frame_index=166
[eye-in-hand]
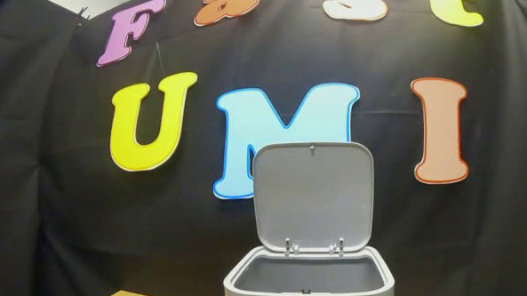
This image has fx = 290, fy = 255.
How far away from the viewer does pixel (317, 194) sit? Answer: About 423 millimeters from the camera.
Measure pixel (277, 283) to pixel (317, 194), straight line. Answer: It comes to 184 millimeters.
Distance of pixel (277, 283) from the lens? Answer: Around 424 millimeters.
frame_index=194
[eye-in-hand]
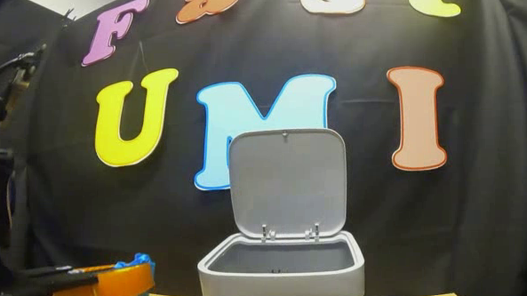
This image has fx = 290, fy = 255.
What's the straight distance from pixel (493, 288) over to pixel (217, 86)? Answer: Somewhere around 988 millimeters.
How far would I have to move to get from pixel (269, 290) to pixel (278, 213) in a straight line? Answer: ~216 millimeters
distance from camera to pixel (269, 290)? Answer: 238 millimeters, roughly.
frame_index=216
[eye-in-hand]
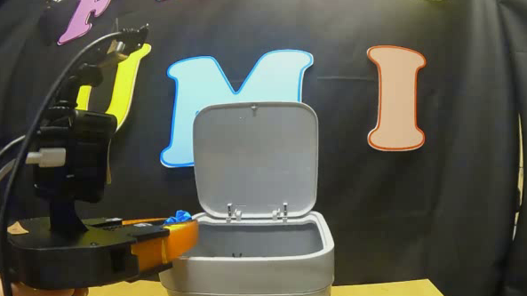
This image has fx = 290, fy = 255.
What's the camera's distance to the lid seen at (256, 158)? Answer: It's 429 millimeters away.
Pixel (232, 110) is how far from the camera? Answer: 423 millimeters, roughly.
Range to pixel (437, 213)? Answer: Depth: 614 millimeters.
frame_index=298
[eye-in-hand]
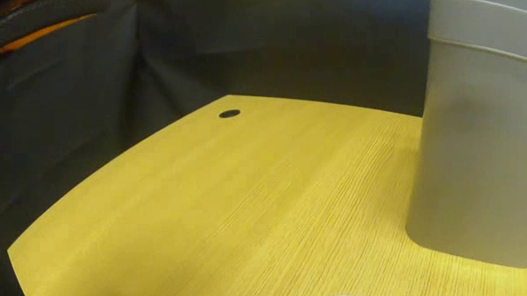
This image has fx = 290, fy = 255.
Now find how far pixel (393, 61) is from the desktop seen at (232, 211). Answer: Around 482 millimeters, point to point.
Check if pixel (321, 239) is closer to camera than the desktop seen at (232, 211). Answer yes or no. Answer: Yes
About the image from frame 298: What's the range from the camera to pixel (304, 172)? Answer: Its depth is about 411 millimeters.
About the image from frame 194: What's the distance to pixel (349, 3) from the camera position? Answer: The depth is 717 millimeters.
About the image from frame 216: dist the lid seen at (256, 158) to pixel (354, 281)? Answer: Somewhere around 474 millimeters.
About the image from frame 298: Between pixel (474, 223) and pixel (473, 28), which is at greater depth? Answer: Pixel (474, 223) sits farther back.
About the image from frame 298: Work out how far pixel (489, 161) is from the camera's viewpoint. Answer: Its depth is about 169 millimeters.
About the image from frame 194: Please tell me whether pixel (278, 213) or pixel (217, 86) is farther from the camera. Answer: Looks like pixel (217, 86).
